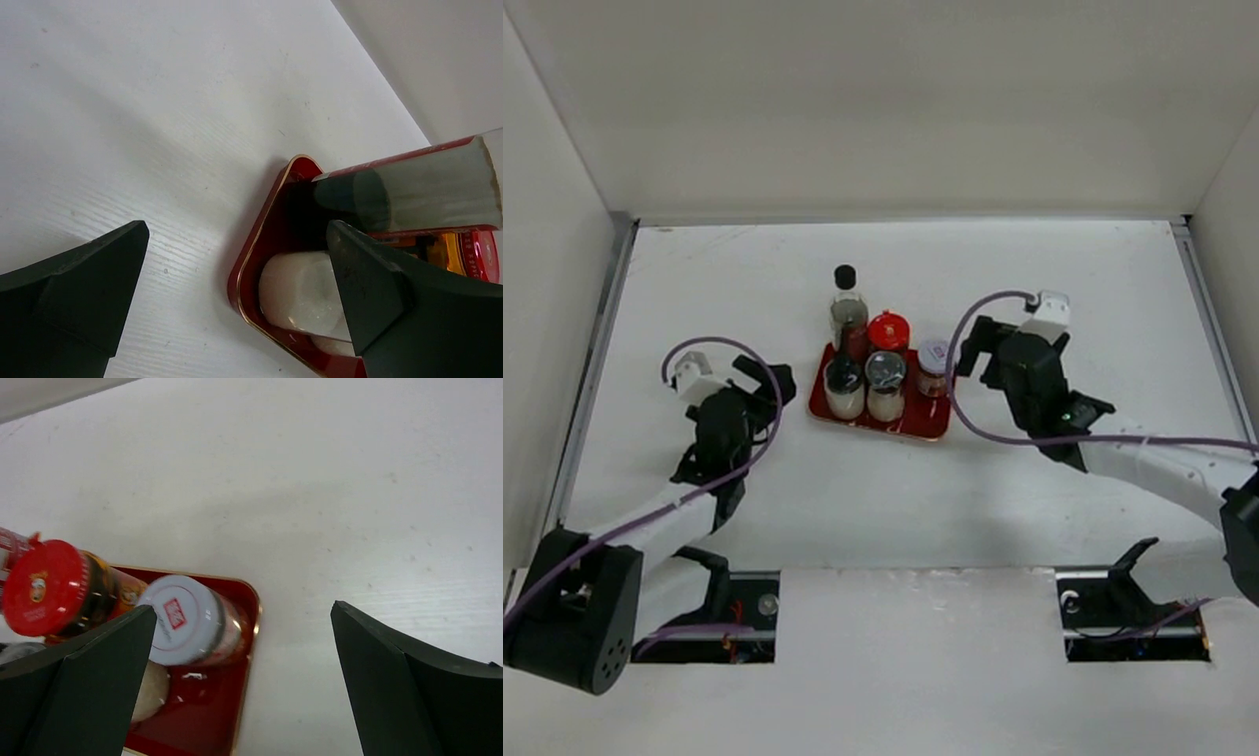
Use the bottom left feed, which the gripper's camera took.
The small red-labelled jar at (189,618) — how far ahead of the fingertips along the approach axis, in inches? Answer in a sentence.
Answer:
Only counting the approach direction, the small red-labelled jar at (189,618) is forward of the fingertip plane by 1 inch.
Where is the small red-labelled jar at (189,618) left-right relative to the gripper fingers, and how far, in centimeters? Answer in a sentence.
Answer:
The side-to-side move that centers the gripper on the small red-labelled jar at (189,618) is 4 centimeters left.
